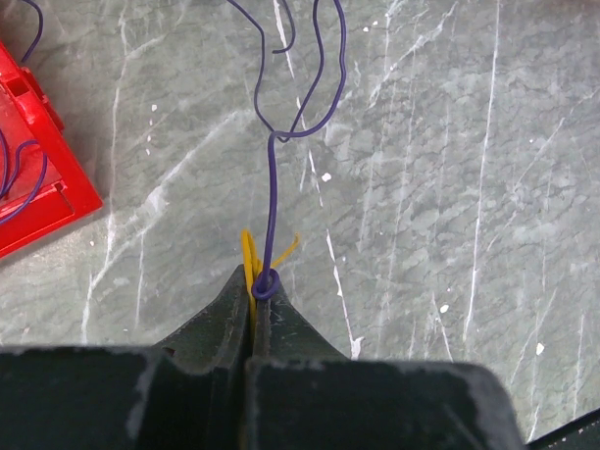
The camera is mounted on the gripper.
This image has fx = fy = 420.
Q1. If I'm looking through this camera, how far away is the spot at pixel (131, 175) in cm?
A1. 26.5

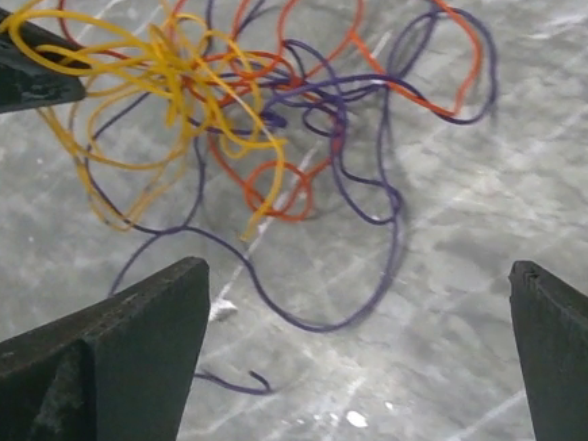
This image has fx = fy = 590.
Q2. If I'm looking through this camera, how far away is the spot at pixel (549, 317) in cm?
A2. 10.9

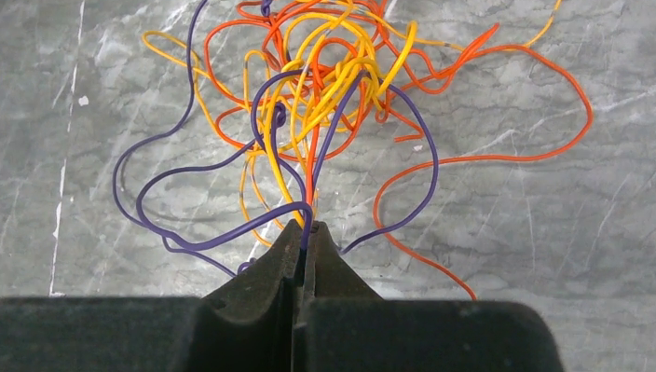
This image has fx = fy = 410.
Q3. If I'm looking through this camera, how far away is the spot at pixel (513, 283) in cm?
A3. 20.2

